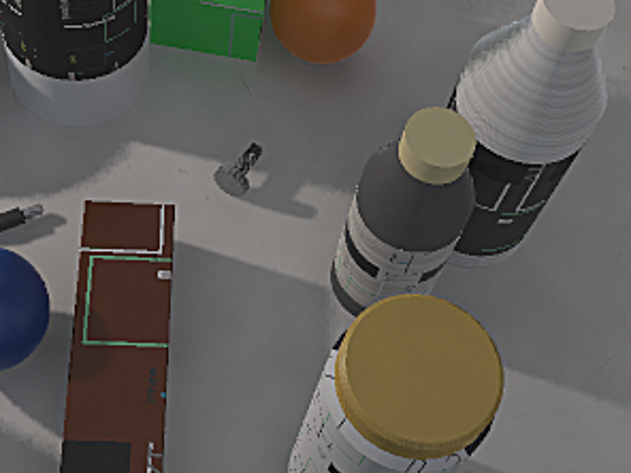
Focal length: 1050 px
**Depth order question: does the spot at pixel <43, 67> come after the spot at pixel <472, 26> going away from the camera?
[a] Yes
[b] No**
b

**Relative to the camera, is the spot at pixel <312, 422> nearer than the spot at pixel <318, 271>?
[a] Yes
[b] No**
a

**Estimate depth: the spot at pixel <199, 162>.
[a] 36.2 in
[b] 22.4 in**
b

**Report the depth value at the spot at pixel <467, 252>.
[a] 100.6 in
[b] 21.4 in
[c] 46.4 in
[d] 9.9 in**
b

**How far is it from the spot at pixel <318, 271> over to the spot at pixel <199, 162>?
[a] 1.6 in
[b] 0.3 in
[c] 0.7 in
[d] 3.5 in**
d

**What is the true 3D distance from the spot at pixel <43, 67> to the spot at pixel <312, 422>?
[a] 6.5 in
[b] 9.4 in**
b

